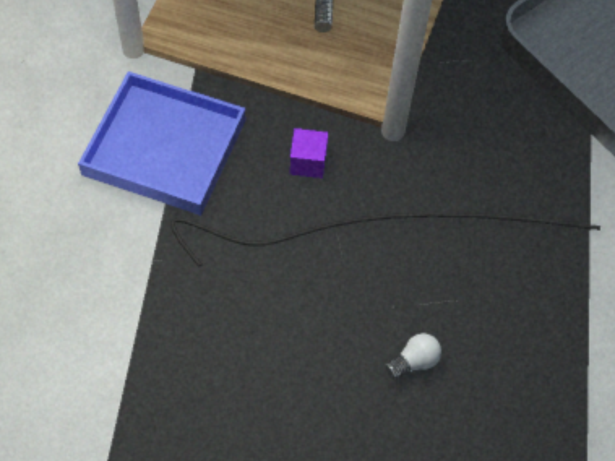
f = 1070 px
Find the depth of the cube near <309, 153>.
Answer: 0.855 meters.
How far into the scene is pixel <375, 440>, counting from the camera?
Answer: 0.774 meters.
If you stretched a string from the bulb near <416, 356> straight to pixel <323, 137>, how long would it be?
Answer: 0.197 meters.
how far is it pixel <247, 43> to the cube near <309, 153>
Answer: 0.135 meters.
